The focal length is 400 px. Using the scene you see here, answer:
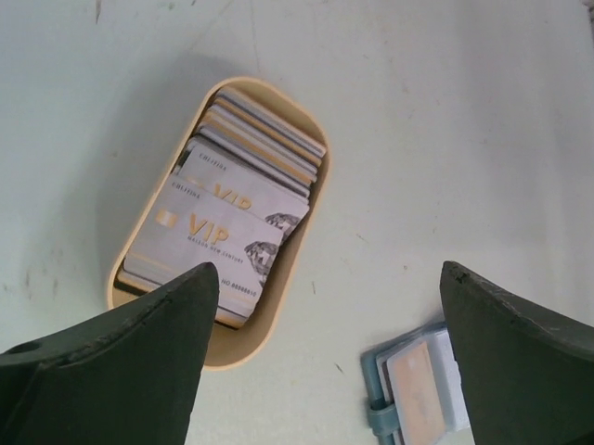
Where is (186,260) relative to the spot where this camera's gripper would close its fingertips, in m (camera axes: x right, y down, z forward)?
(-0.079, 0.005, 0.102)

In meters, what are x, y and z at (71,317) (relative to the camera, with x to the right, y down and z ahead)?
(-0.133, 0.056, 0.247)

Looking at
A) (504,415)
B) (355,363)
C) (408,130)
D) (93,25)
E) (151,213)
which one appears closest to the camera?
(504,415)

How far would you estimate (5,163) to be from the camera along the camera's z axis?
0.799 feet

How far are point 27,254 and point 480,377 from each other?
24.8 centimetres

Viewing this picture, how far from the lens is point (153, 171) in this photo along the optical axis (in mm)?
282

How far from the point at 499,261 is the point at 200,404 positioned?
0.365 meters

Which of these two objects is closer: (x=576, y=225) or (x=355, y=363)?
(x=355, y=363)

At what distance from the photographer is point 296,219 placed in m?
0.283

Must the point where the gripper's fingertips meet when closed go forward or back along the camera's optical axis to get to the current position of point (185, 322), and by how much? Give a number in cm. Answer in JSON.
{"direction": "back", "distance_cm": 3.0}

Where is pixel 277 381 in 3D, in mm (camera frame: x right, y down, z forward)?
(-15, 120, 302)

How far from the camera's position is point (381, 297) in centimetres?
36.2

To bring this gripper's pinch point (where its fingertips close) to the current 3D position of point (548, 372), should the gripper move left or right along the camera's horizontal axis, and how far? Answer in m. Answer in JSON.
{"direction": "right", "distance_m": 0.036}

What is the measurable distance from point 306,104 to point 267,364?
0.718 ft

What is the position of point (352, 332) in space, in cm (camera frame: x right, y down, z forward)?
(4.8, 9.5, 34.0)

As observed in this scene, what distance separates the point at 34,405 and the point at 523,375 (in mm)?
89

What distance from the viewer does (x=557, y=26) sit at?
2.036ft

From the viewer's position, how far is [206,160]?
0.835ft

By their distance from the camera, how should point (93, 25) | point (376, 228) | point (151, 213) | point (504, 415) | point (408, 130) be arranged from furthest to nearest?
1. point (408, 130)
2. point (376, 228)
3. point (93, 25)
4. point (151, 213)
5. point (504, 415)

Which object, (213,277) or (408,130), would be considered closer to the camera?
(213,277)

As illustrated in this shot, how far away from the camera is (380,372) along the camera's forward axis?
0.338 meters

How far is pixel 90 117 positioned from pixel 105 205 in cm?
5.8

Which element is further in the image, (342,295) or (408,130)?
(408,130)

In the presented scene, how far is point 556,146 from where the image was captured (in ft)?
1.842

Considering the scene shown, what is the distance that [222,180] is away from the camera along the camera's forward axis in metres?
0.261

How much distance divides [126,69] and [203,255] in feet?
0.462

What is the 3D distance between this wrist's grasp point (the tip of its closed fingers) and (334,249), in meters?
0.196
